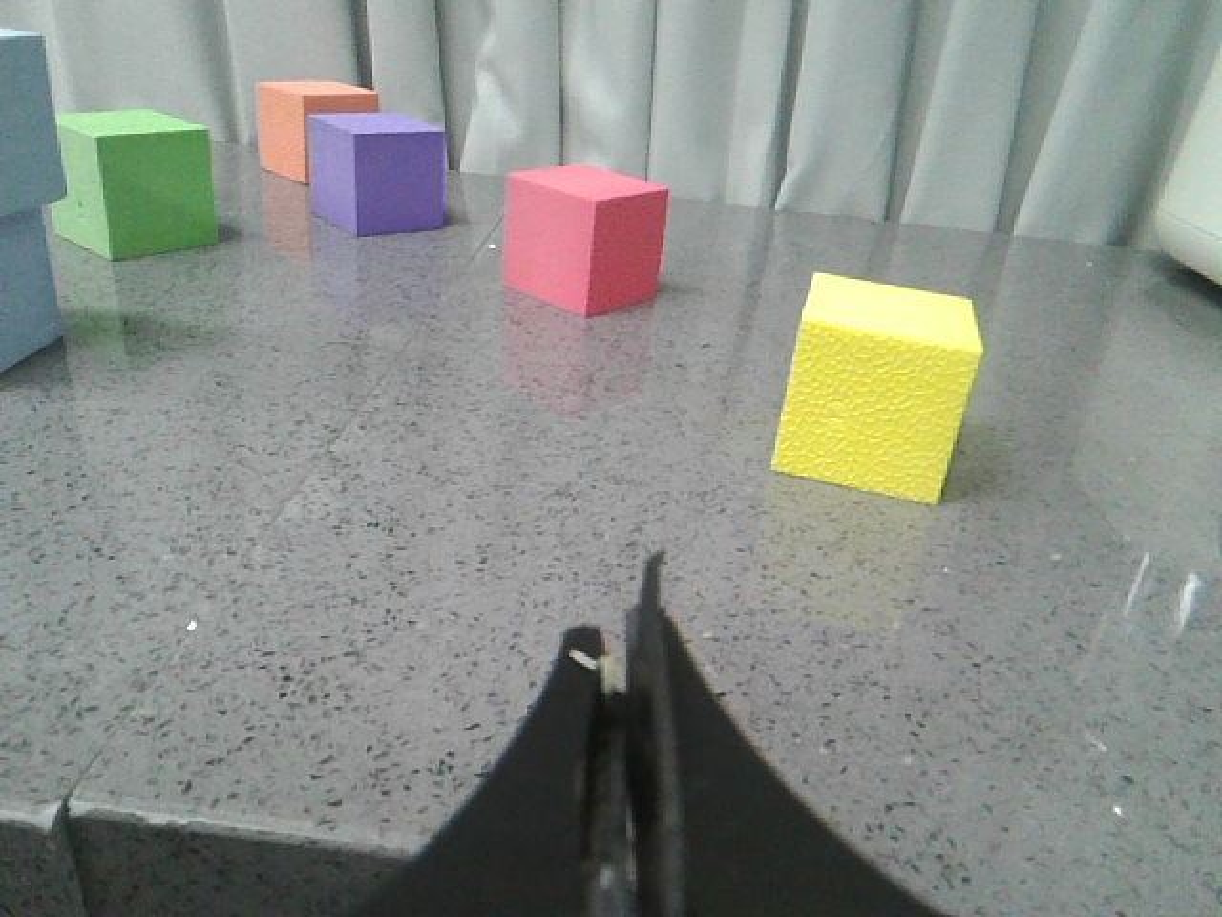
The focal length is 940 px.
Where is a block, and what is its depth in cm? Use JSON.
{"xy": [884, 354], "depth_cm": 31.8}
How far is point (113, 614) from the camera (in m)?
0.242
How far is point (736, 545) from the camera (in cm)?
30.0
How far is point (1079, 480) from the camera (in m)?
0.364
